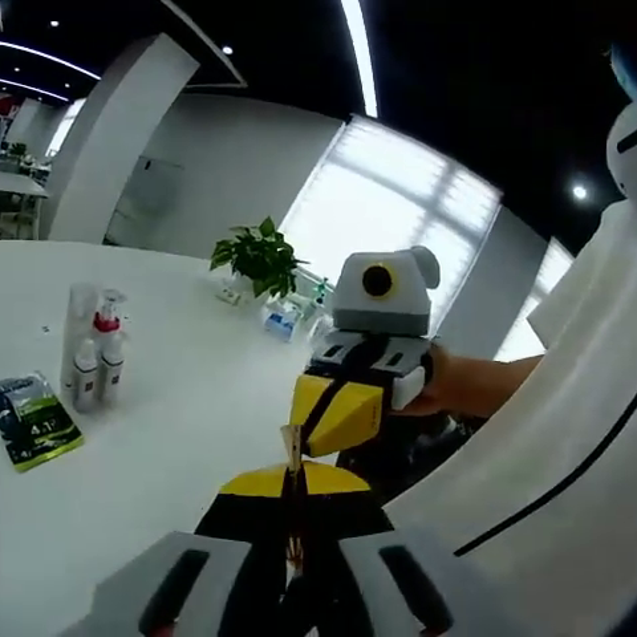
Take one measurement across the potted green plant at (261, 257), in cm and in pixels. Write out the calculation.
Real size ~ 32.9 cm
Edges: (231, 237), (295, 279)
Apparent size = sqrt((295 - 231)**2 + (279 - 237)**2) = 77 px
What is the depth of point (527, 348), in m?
2.009
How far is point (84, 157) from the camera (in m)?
1.545
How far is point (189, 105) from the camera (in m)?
2.497
